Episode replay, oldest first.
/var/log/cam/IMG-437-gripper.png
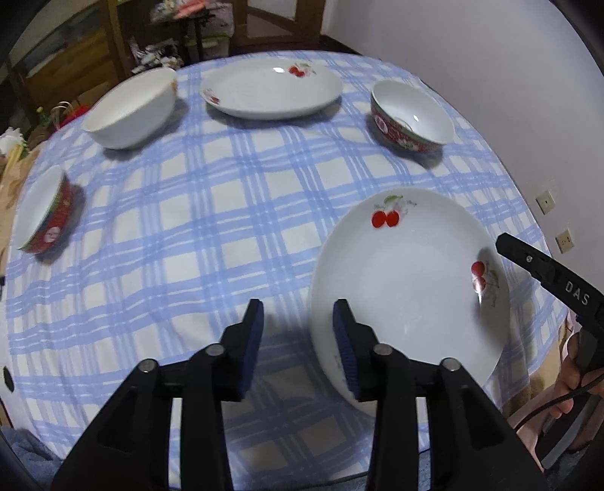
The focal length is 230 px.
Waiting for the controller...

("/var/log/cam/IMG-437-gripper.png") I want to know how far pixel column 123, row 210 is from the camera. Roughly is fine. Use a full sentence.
In camera coordinates, pixel column 123, row 210 has a depth of 7 in.
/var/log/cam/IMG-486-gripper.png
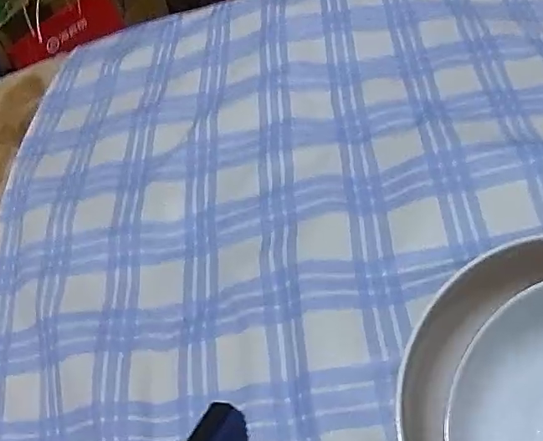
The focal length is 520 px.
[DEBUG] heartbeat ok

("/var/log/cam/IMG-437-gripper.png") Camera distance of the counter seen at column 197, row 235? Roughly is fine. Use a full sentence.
Relative to the camera, the counter seen at column 197, row 235 sits at a depth of 7 in.
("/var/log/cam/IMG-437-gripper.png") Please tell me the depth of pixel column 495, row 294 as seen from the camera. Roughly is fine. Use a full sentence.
Relative to the camera, pixel column 495, row 294 sits at a depth of 6 in.
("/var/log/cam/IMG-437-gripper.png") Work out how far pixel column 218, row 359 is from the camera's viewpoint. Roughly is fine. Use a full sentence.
The camera sees pixel column 218, row 359 at a depth of 3 in.
